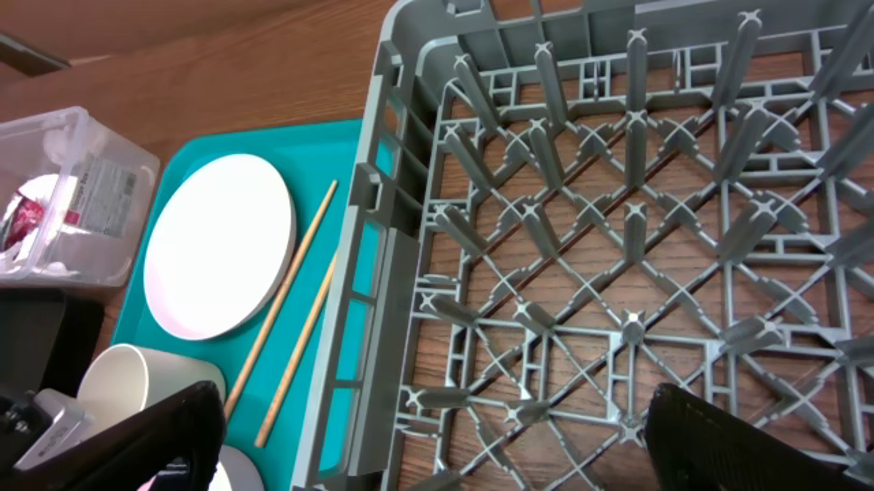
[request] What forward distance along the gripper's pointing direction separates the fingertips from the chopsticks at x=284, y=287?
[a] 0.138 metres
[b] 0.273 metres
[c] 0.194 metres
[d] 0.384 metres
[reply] b
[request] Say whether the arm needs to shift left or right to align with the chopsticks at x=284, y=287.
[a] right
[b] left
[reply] b
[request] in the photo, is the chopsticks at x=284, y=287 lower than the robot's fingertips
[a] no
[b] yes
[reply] a
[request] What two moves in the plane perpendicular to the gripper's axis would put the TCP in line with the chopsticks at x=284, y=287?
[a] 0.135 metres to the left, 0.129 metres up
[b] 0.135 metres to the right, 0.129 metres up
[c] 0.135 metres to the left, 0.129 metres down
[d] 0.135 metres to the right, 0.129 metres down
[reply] c
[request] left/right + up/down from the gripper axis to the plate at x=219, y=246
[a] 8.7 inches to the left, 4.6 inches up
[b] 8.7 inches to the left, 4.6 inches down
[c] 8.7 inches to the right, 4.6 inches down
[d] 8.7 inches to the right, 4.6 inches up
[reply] b
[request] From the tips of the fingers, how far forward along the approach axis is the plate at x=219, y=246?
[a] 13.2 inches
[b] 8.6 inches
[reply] a
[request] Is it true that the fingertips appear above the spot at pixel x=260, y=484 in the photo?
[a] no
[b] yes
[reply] b
